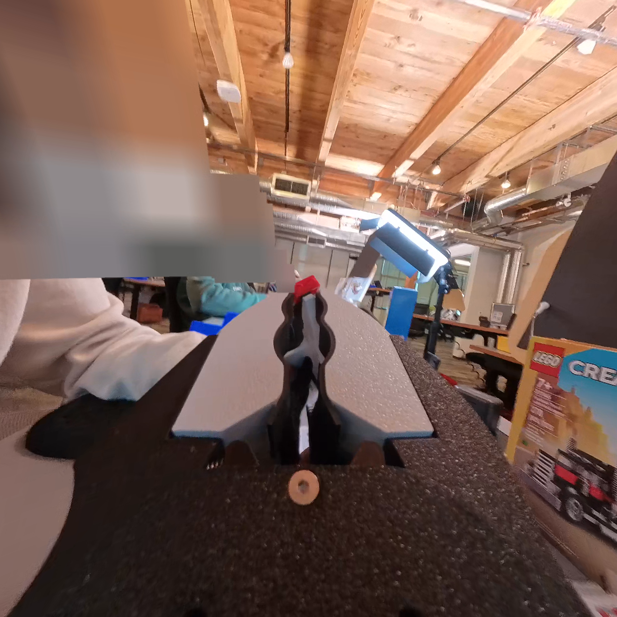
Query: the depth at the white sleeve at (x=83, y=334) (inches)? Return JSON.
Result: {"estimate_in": 13}
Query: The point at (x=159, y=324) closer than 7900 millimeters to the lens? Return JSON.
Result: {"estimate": true}
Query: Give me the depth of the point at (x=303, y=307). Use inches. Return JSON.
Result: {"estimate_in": 6}
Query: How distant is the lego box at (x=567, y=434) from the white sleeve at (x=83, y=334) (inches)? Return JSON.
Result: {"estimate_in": 22}
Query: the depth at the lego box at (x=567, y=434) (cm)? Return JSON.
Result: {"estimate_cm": 24}
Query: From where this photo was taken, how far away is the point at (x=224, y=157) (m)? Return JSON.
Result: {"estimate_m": 4.97}
